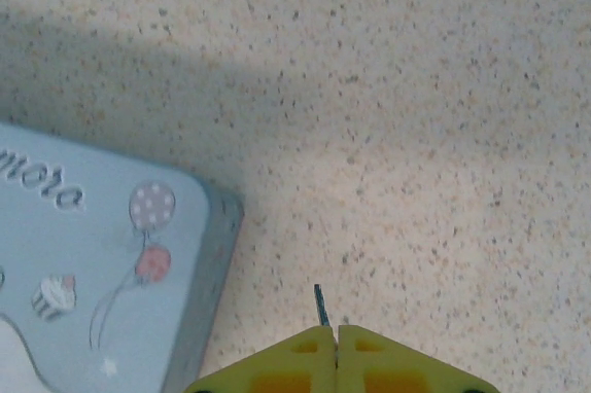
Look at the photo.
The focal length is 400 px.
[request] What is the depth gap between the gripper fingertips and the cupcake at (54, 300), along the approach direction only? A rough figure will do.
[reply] Looks like 4 cm.
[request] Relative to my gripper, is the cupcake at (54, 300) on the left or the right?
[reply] From what I can see, left.
